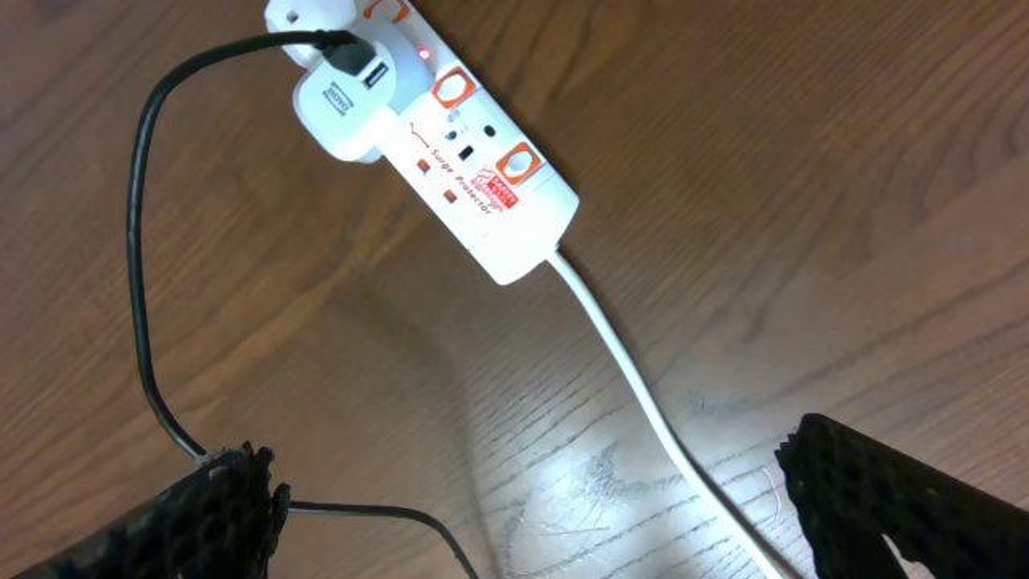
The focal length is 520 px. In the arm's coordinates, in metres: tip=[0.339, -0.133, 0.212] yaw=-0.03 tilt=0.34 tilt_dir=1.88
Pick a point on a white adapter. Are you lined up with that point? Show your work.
White adapter: at (394, 103)
Spot straight below the gripper: (555, 305)
Offset right in the image ≈ -0.078 m
Offset up in the image ≈ 0.107 m
Image right, in the arm's axes = (cos(yaw), sin(yaw)) = (cos(-0.03), sin(-0.03)) = (1.000, -0.030)
Image up, in the arm's axes = (-sin(yaw), cos(yaw)) = (0.030, 1.000)
Move = offset right × image right + offset up × image up = -0.078 × (1.000, -0.030) + 0.107 × (0.030, 1.000) = (-0.075, 0.109) m
New position = tip + move = (0.339, -0.133) + (-0.075, 0.109) = (0.264, -0.024) m
Distance to move = √((-0.075)² + 0.109²) = 0.132 m
Lined up (within 0.02 m)? 0.132 ≥ 0.02, so no
